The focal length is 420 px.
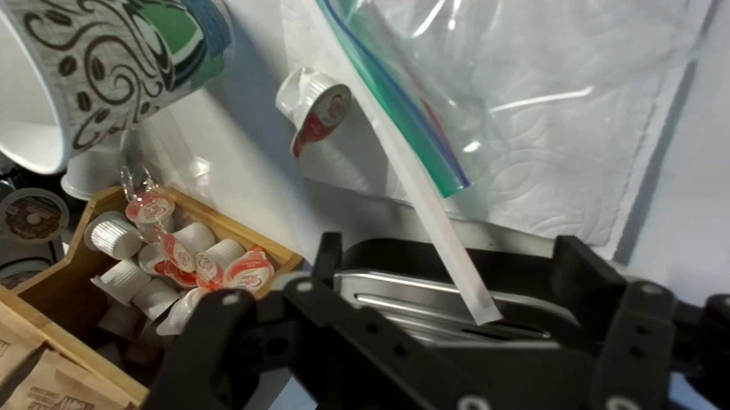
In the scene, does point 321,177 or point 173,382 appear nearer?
point 173,382

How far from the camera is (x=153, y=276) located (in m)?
0.35

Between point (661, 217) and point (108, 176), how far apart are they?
0.37 m

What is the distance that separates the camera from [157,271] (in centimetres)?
33.8

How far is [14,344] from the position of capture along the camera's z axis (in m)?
0.24

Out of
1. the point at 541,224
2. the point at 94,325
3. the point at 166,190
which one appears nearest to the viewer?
the point at 541,224

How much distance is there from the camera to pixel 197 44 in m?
0.22

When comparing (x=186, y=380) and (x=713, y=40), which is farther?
(x=713, y=40)

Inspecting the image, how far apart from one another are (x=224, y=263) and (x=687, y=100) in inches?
11.46

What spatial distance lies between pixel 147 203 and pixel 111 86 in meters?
0.18

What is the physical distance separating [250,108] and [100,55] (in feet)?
0.34

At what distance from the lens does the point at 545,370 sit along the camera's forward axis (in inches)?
3.50

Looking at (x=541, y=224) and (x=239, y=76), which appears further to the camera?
(x=239, y=76)

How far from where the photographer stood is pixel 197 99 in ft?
0.94

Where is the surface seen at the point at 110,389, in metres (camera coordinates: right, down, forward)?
(-0.138, 0.098, 0.224)

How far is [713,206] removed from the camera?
0.565 feet

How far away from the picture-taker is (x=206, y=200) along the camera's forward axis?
341 mm

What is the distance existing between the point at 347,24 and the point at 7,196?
35.4cm

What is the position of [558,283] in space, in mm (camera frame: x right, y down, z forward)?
(72, 30, 160)

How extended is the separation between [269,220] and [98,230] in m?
0.14

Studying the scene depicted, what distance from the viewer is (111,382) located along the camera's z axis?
0.22 m

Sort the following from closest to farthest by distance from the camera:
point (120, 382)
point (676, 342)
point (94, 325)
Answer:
point (676, 342) → point (120, 382) → point (94, 325)

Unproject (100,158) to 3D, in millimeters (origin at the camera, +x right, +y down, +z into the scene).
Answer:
(-210, -38, 329)
